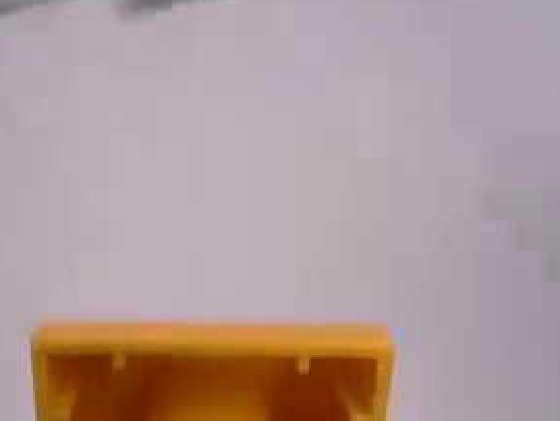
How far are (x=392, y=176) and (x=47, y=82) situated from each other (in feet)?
0.595

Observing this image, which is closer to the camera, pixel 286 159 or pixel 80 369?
pixel 80 369

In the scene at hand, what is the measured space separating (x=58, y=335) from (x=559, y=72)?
0.419 metres

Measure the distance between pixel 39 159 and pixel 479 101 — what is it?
23.1 cm

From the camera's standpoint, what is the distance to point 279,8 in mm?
435

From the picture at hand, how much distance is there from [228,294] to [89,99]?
12.9cm

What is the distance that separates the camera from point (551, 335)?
0.346m

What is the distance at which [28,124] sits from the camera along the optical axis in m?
0.365

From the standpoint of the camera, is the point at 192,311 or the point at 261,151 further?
the point at 261,151

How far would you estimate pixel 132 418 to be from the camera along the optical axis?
7.4 centimetres

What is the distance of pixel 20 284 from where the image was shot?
12.48 inches

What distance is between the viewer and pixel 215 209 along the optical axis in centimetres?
35.4

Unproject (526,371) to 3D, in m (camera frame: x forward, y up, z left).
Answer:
(0.334, -0.070, -0.105)

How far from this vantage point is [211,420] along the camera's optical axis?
67 millimetres

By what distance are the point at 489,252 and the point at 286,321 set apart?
0.105 m

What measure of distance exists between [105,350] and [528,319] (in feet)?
1.022

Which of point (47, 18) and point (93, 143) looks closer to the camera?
point (93, 143)

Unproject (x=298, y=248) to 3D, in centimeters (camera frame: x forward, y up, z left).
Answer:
(35.0, -1.7, -0.8)

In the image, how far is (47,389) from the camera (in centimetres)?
6.6

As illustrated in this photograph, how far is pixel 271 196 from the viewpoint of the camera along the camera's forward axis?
364 millimetres

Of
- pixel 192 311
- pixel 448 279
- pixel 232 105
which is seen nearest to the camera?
pixel 192 311

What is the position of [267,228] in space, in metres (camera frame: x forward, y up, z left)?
(0.353, -0.009, 0.006)

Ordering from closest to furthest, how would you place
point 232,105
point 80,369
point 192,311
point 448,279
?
point 80,369
point 192,311
point 448,279
point 232,105
